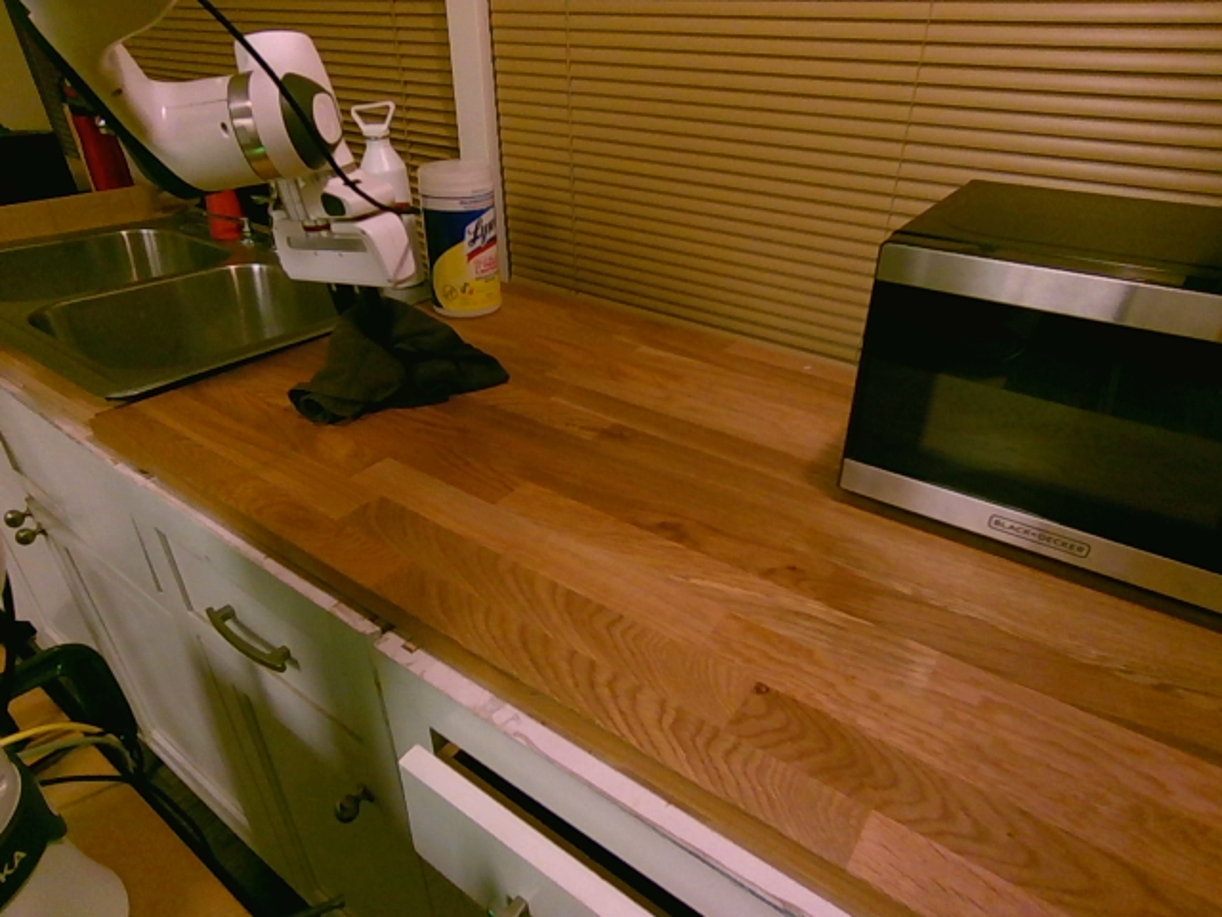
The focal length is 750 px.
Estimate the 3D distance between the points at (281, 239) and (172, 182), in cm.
19.0
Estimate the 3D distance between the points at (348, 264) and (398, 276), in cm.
7.1
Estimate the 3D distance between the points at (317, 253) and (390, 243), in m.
0.118
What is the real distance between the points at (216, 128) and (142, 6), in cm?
17.8
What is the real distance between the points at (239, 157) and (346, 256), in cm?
16.2
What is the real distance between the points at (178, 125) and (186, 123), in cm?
0.7
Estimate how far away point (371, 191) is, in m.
0.791
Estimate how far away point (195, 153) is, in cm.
68.0
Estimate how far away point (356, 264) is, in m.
0.830
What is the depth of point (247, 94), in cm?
66.9
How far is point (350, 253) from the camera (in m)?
0.826
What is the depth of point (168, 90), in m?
0.676
